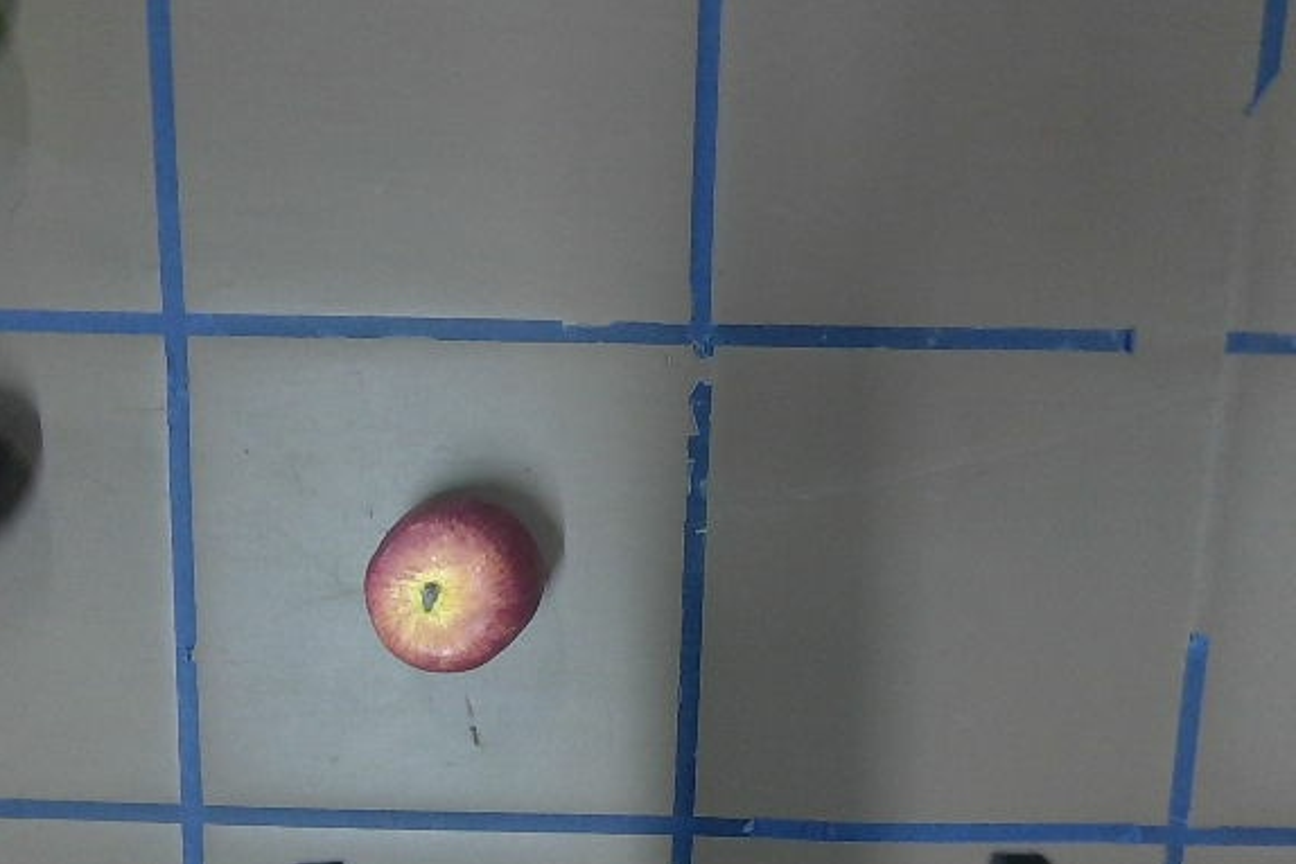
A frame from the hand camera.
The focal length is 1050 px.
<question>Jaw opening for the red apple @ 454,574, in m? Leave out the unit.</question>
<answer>0.08</answer>
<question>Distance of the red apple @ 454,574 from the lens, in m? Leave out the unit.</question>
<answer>0.43</answer>
